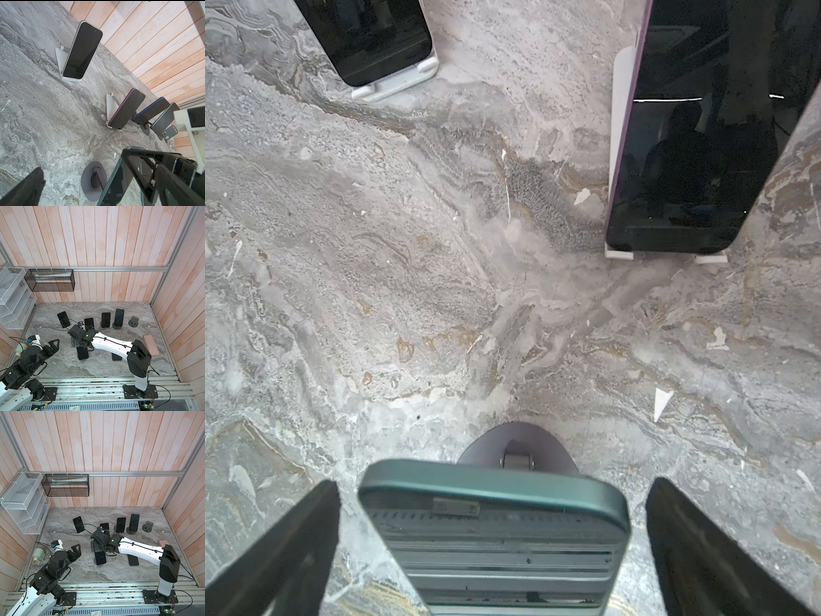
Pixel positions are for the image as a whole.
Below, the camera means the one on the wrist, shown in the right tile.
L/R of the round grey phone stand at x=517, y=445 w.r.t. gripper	Right
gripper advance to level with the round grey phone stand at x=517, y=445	10 cm
